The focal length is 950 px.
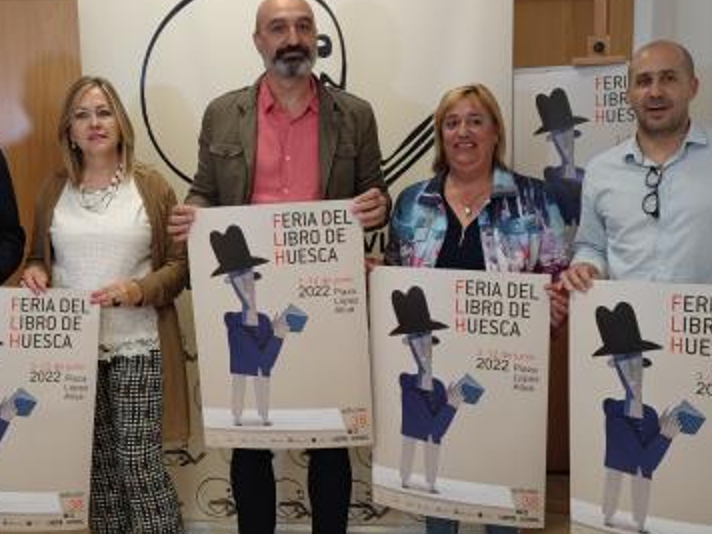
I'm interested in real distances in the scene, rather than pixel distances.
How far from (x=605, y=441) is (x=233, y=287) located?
100 cm

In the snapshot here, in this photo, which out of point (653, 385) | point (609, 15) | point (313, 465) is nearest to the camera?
point (653, 385)

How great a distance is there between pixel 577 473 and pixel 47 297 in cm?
140

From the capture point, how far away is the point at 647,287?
7.37 feet

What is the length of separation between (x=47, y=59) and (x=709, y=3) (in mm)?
2236

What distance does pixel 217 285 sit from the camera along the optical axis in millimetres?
2488

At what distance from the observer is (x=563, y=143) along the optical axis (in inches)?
126

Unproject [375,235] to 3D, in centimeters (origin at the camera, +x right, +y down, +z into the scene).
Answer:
(6, -10, 311)

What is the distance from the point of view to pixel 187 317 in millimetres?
3240

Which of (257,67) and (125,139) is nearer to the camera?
(125,139)

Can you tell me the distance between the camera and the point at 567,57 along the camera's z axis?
3918 mm

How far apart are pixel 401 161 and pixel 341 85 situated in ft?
1.04

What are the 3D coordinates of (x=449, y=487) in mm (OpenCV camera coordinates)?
(235, 564, 2469)

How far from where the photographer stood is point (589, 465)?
2.36 metres

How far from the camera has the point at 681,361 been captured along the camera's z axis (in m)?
2.24

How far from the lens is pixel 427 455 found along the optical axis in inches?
97.5

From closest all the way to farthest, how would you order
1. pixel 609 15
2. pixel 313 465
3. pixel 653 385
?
1. pixel 653 385
2. pixel 313 465
3. pixel 609 15

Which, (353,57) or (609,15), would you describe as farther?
(609,15)

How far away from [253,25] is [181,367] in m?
1.17

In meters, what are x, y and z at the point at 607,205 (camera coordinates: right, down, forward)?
(0.61, -0.15, 2.41)

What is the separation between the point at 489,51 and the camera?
122 inches

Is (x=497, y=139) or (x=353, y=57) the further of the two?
(x=353, y=57)

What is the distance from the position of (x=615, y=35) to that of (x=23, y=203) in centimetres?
235
